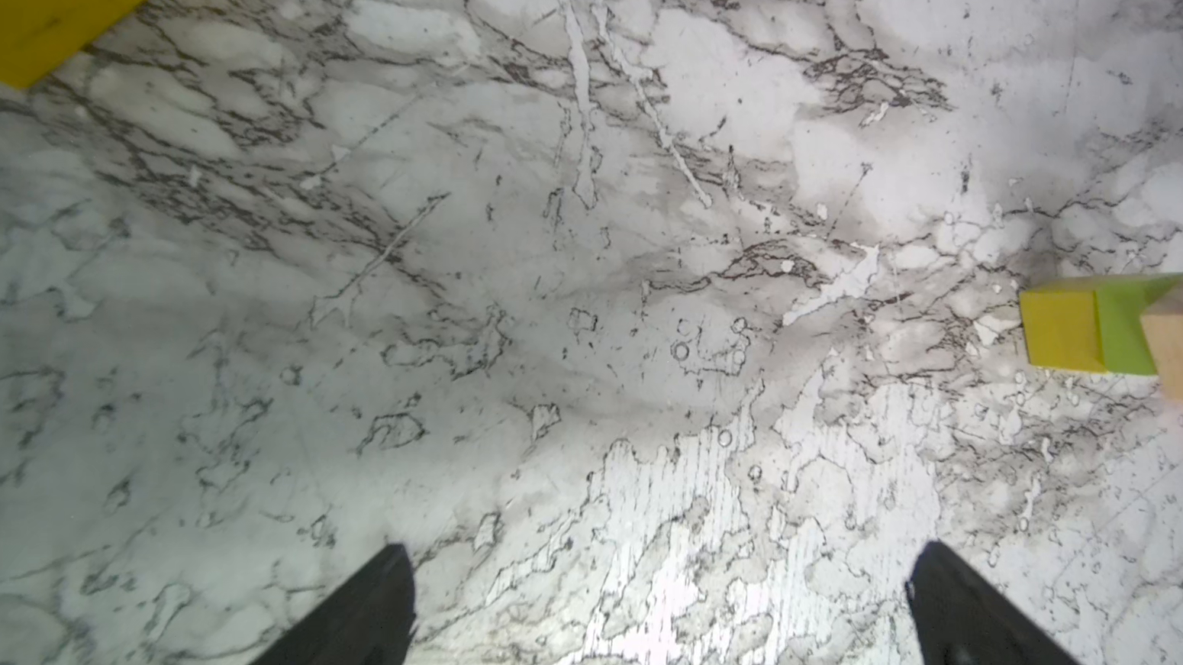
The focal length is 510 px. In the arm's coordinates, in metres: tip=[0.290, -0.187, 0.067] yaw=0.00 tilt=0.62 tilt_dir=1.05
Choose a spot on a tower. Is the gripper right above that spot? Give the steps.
Tower: pixel (1174, 336)
Spot straight below the gripper: (584, 478)
Error right in the picture ≈ 0.175 m
Error up in the picture ≈ 0.039 m
Picture right, in the arm's axes = (cos(yaw), sin(yaw)) = (cos(0.00), sin(0.00)) = (1.000, 0.000)
Picture up, in the arm's axes = (-sin(yaw), cos(yaw)) = (0.000, 1.000)
Move = error right * picture right + error up * picture up = 0.175 * (1.000, 0.000) + 0.039 * (0.000, 1.000) = (0.175, 0.039) m
New position = tip + move = (0.290, -0.187) + (0.175, 0.039) = (0.465, -0.148) m
Length of the move = sqrt(0.175^2 + 0.039^2) = 0.179 m
Lined up (within 0.02 m)? 0.179 >= 0.02, so no
